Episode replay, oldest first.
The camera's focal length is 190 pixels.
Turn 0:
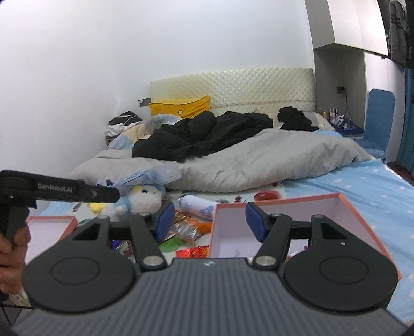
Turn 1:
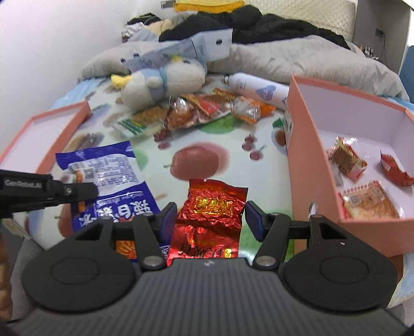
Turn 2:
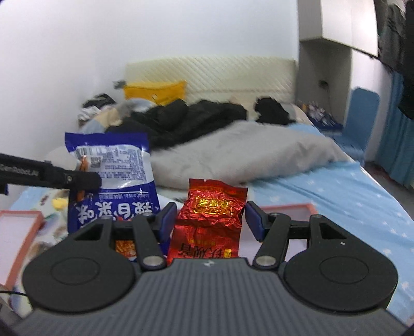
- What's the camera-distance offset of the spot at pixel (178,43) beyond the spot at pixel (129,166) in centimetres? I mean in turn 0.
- ~100.7 centimetres.
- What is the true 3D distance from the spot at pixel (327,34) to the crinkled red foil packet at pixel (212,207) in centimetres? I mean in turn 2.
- ~182.5 centimetres.
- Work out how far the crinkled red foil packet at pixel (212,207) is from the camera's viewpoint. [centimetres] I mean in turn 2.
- ~12.8 centimetres.
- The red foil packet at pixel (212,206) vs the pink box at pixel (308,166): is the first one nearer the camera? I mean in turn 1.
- Yes.
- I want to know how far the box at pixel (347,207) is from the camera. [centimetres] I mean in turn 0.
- ~36.8 centimetres.
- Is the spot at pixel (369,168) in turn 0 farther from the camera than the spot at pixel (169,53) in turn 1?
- Yes.
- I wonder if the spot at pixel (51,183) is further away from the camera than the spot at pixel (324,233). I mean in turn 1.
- Yes.
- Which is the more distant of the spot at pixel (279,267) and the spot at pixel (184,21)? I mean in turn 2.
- The spot at pixel (184,21).
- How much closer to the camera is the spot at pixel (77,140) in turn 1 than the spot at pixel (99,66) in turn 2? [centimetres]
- 141.6 centimetres.
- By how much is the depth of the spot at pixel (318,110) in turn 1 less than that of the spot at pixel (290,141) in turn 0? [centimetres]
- 50.1 centimetres.
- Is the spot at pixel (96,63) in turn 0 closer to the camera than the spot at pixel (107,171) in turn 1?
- No.
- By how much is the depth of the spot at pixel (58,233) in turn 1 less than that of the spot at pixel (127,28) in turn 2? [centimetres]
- 139.7 centimetres.
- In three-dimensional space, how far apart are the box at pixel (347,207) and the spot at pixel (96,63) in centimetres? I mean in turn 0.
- ~228.6 centimetres.
